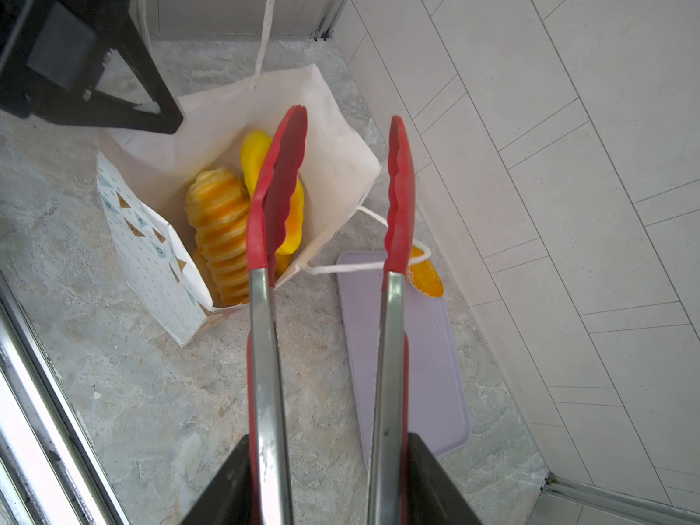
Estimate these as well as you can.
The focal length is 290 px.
<question>How much farther into the scene does the spot at 13,367 lie than the spot at 457,499? Give it in cm.</question>
<answer>22.8 cm farther.</answer>
<question>What's the depth to the spot at 170,357? Give it in cm.</question>
<answer>Roughly 37.3 cm.</answer>
<question>Is the spot at 31,328 more in the foreground than the spot at 355,33?</question>
<answer>Yes.</answer>
